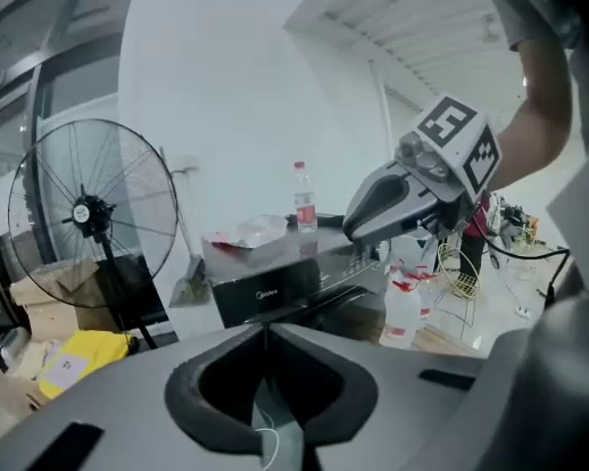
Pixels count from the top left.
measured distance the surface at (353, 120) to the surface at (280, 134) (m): 0.788
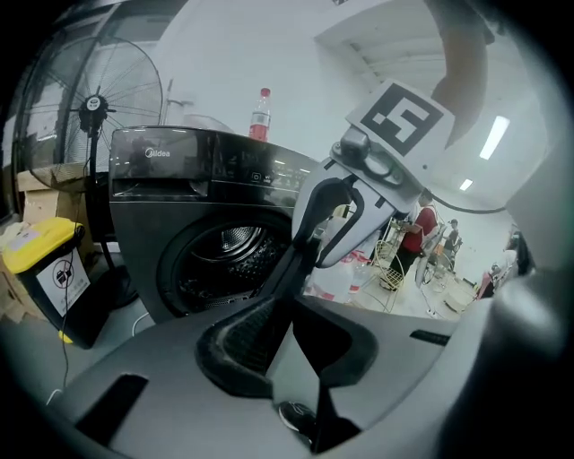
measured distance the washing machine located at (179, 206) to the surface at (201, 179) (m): 0.063
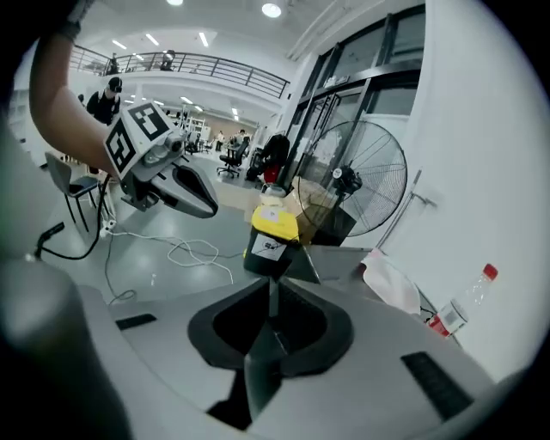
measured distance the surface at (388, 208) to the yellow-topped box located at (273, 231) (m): 0.784
